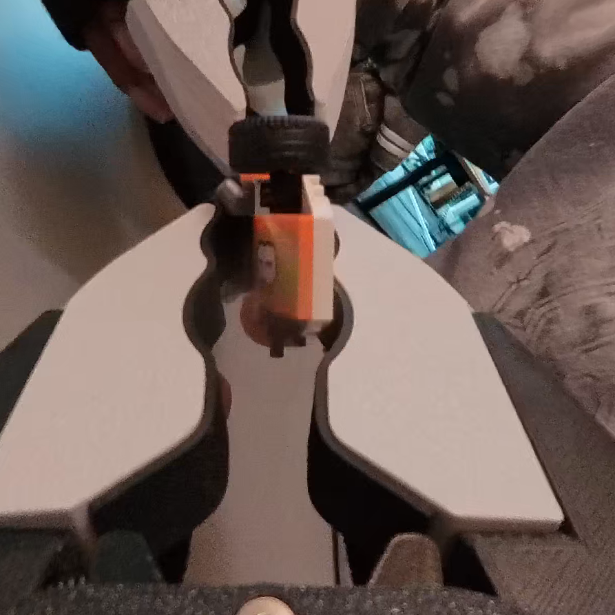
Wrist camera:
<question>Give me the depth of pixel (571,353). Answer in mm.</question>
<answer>roughly 268 millimeters</answer>
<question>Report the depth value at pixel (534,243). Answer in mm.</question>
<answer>roughly 318 millimeters</answer>
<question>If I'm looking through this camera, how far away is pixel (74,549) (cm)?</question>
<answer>roughly 6.3 centimeters</answer>
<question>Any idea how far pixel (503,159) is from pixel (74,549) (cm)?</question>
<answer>roughly 39.9 centimeters</answer>
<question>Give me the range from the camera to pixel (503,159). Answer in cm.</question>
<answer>roughly 40.0 centimeters</answer>
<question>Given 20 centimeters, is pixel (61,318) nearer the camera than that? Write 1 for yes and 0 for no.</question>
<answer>1</answer>
